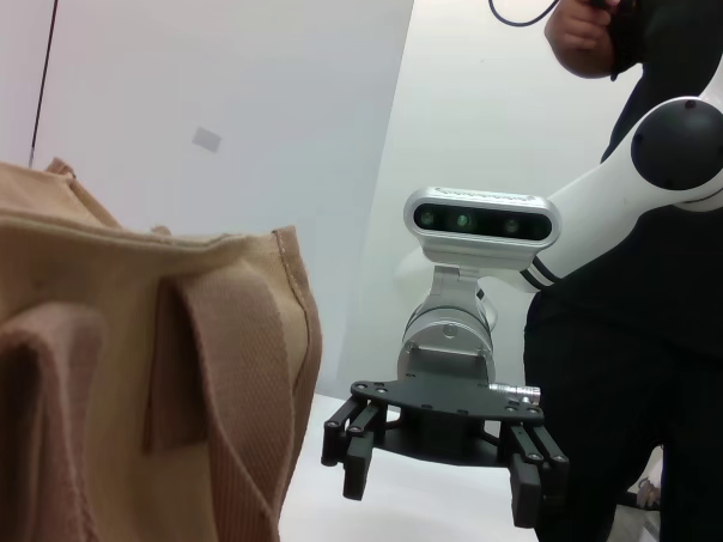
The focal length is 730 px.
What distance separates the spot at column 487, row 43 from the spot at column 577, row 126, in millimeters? 276 millimeters
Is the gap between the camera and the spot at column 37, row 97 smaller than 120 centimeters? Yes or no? yes
